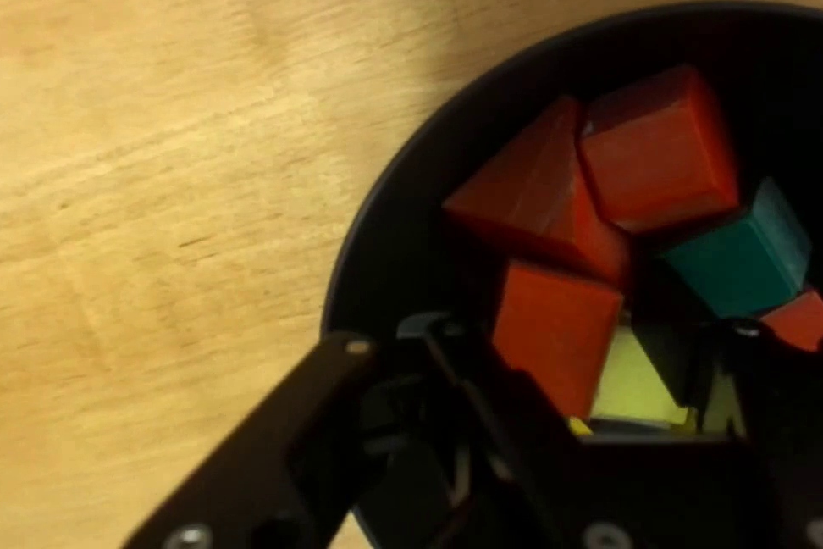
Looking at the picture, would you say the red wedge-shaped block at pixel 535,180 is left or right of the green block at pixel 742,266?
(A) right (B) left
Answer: (B)
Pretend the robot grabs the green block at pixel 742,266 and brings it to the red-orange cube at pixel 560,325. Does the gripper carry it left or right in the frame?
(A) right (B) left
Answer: (B)
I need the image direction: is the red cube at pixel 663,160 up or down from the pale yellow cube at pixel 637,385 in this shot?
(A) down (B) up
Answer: (B)
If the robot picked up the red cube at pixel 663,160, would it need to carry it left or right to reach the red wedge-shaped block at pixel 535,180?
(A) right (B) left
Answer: (B)
